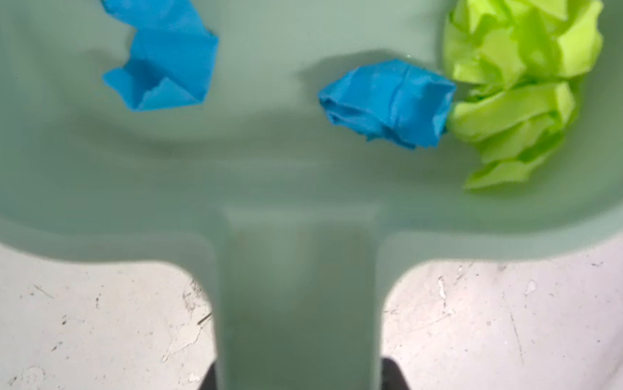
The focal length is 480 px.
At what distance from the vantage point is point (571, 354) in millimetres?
331

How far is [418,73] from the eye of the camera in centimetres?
10.1

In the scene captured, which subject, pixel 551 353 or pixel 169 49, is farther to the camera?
pixel 551 353

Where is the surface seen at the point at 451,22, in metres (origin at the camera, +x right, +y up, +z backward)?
(0.030, 0.035, -0.100)

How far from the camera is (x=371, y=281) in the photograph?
8.0 cm

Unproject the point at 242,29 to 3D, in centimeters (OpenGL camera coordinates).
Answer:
(-1.5, 3.4, -10.3)

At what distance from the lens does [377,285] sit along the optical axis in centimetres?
7.9

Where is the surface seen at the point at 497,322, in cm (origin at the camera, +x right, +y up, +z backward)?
(11.6, -7.2, -32.3)

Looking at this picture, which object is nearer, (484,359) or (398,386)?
(398,386)

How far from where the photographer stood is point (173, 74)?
0.106 m

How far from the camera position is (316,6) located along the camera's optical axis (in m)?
0.102

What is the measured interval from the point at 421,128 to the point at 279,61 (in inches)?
1.32

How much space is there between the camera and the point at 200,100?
0.105 m

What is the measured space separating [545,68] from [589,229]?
3.4cm

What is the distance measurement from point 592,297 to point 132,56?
327mm

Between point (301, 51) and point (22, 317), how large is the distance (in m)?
0.258

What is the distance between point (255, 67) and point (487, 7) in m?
0.050

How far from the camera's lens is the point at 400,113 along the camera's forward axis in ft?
0.337

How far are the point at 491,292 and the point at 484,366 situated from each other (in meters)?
0.043

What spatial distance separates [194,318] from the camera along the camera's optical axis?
0.298 m
